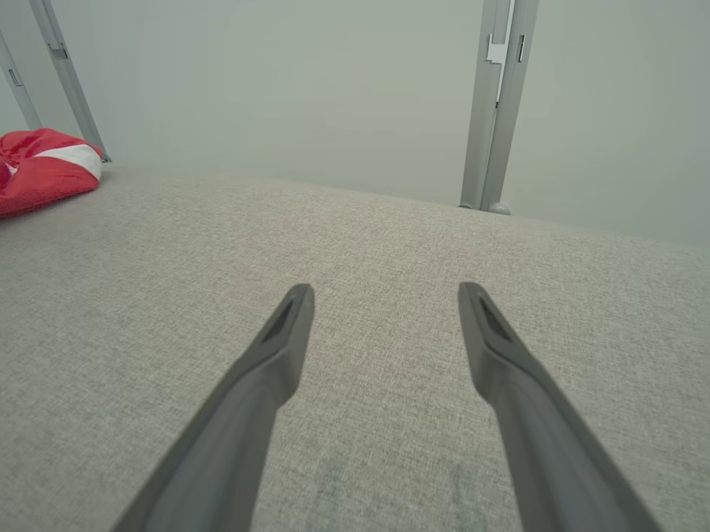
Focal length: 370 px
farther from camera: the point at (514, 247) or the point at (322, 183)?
The point at (322, 183).
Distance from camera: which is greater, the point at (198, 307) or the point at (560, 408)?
The point at (198, 307).
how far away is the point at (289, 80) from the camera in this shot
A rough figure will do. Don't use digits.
Six hundred seventy-nine millimetres.
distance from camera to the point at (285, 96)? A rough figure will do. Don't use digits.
Seven hundred one millimetres.
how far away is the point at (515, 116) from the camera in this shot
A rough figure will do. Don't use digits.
Five hundred sixty-one millimetres.
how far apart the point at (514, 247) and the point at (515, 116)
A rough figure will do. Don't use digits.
Three hundred eighty-two millimetres.
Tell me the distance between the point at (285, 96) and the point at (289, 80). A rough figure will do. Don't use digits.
Thirty-two millimetres.
